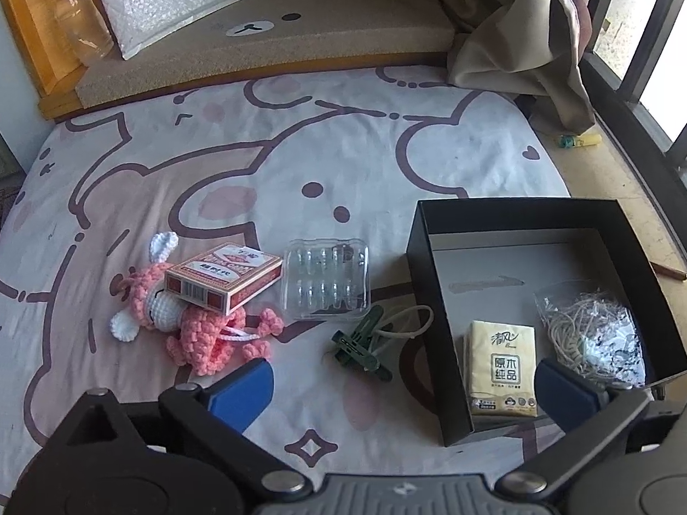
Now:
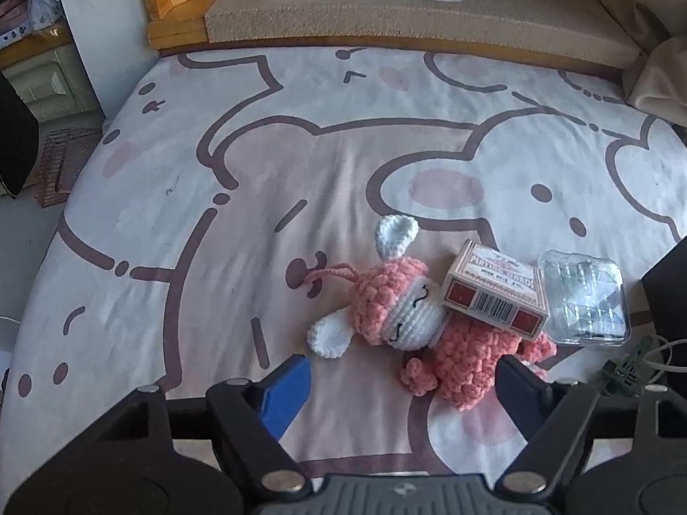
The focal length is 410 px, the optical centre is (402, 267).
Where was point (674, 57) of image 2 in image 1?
[496, 26]
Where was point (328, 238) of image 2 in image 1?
[137, 256]
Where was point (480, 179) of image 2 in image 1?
[257, 188]
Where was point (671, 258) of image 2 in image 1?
[414, 228]
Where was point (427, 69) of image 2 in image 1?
[244, 97]
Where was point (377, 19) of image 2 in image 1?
[199, 64]
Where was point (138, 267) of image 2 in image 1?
[30, 294]
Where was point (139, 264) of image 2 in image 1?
[31, 291]
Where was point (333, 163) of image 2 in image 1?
[150, 197]
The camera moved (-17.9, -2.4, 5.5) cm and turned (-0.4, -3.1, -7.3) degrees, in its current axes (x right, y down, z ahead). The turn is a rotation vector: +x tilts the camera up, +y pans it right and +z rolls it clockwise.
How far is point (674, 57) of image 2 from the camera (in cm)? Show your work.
In image 1: (496, 26)
Lens distortion: too large to triangulate
Depth by eye ~ 41.3 cm
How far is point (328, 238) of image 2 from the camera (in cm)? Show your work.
In image 1: (137, 256)
Lens distortion: too large to triangulate
Depth by eye ~ 29.2 cm
